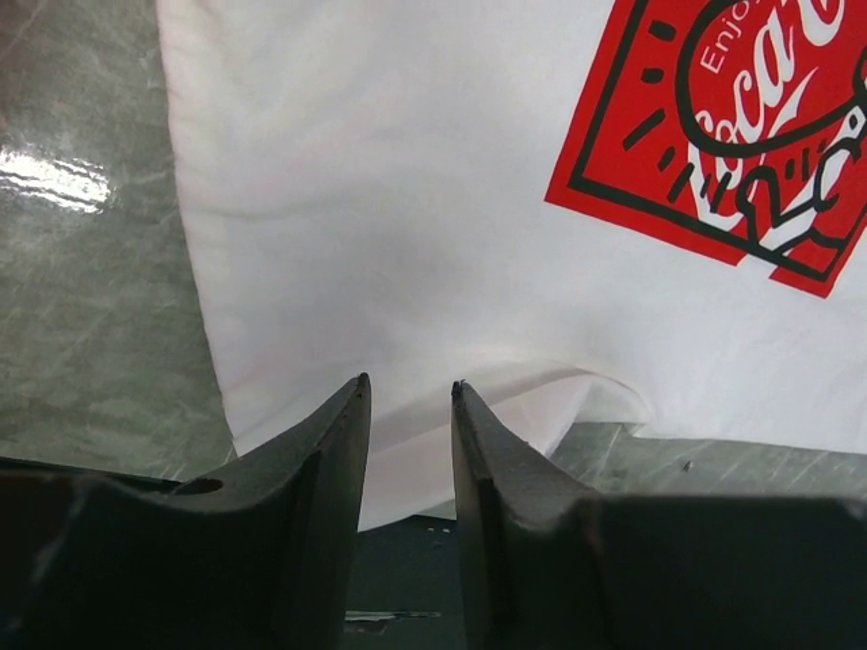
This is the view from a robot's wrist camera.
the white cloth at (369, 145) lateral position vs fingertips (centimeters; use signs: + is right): -2
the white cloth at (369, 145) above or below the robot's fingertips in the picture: above
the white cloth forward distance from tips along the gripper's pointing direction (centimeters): 11
